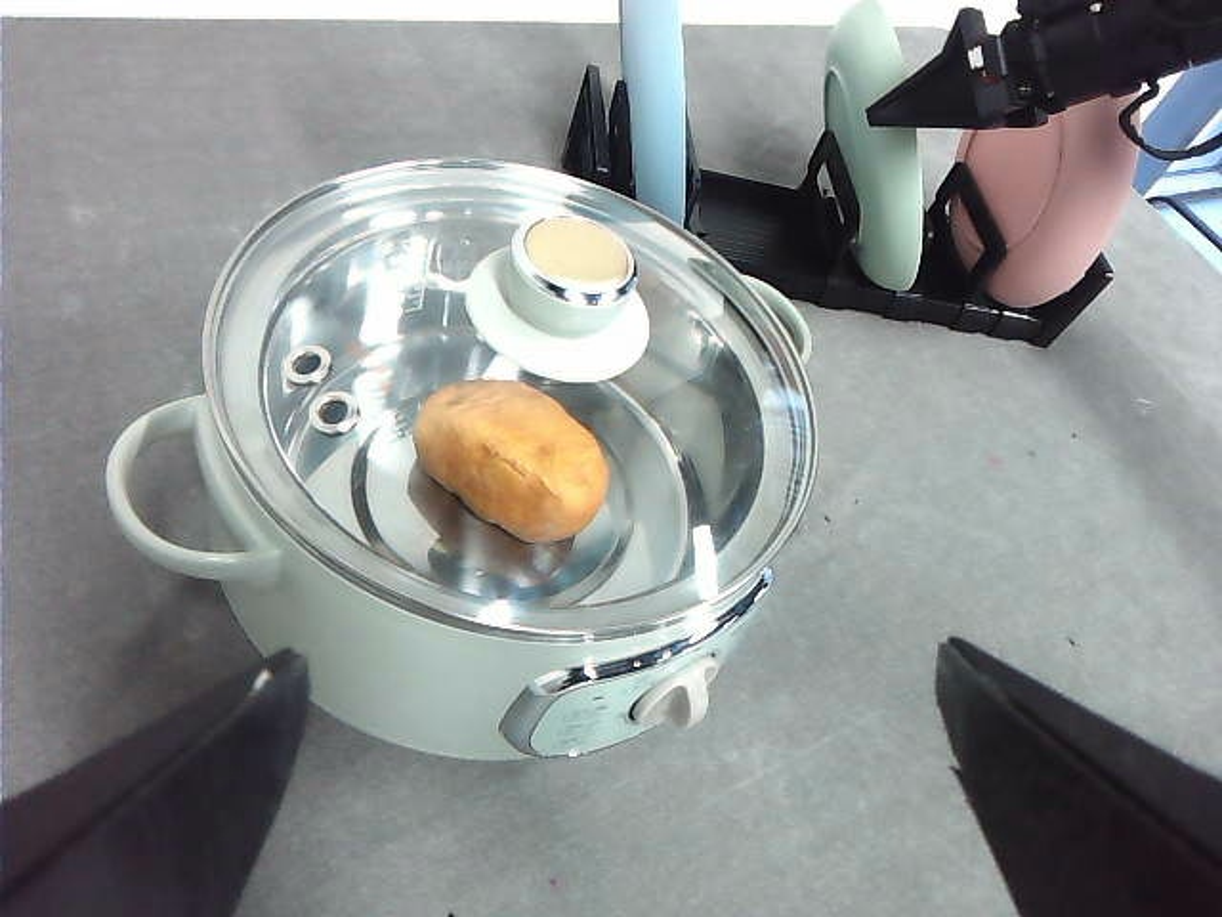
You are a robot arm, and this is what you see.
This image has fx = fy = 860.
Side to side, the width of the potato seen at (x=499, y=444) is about 61 mm.
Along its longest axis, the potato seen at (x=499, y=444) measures 89 mm.
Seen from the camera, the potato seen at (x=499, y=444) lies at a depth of 369 mm.
